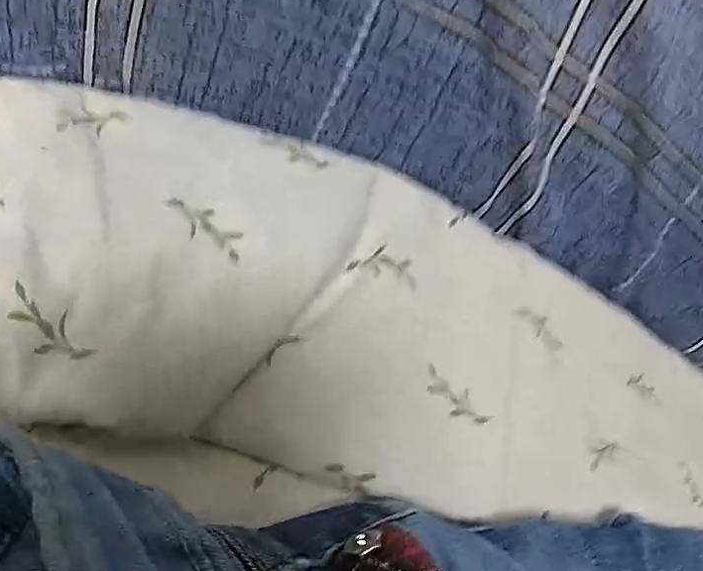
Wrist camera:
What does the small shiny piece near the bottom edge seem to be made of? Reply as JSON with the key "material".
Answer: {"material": "metal"}
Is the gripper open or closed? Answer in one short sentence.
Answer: It can't be told, because no gripper is visible in the photo.
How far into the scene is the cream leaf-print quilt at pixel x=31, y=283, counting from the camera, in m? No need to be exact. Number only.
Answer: 0.14
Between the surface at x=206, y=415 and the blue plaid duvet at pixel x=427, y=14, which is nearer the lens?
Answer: surface at x=206, y=415
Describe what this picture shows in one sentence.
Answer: A cream fabric with small green leaf sprigs lies between a blue fabric with crossing lines at the top and blue denim-like cloth at the bottom, where a small shiny metal piece sits beside a dark red patch.
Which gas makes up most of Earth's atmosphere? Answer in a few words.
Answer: Nitrogen
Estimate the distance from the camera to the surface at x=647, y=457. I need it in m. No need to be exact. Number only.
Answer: 0.23
